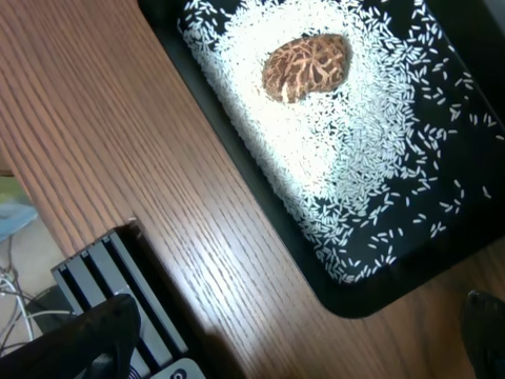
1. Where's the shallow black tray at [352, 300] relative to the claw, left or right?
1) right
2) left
1)
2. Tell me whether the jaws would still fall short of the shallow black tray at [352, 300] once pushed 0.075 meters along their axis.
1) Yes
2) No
1)
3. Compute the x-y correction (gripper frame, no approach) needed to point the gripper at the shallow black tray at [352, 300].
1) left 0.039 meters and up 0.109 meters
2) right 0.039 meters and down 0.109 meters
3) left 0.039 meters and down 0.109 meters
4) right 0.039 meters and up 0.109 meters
2)
